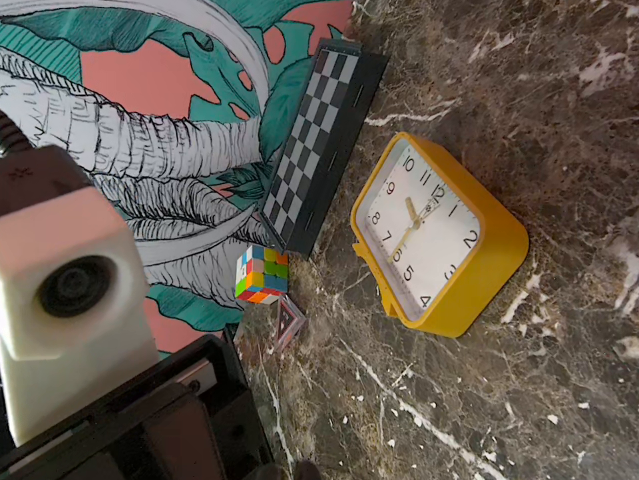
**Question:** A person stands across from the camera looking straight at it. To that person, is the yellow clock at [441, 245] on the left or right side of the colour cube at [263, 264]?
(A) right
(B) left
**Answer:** B

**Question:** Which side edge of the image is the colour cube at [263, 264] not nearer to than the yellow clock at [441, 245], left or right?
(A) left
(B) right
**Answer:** B

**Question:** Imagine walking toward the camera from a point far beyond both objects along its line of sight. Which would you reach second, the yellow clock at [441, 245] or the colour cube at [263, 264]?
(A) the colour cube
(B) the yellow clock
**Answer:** B

